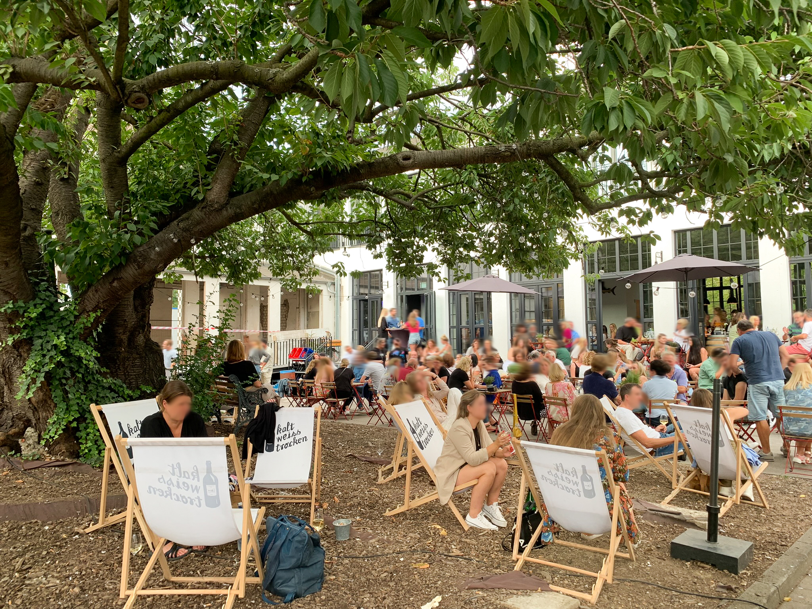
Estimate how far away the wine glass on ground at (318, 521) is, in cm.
471.1
